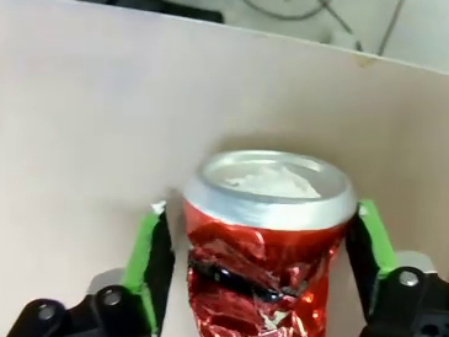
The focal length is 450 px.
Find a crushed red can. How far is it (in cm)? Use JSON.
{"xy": [270, 213], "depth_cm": 11.5}
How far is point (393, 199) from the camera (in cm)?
14.4
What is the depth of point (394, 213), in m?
0.144
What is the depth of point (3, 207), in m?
0.173
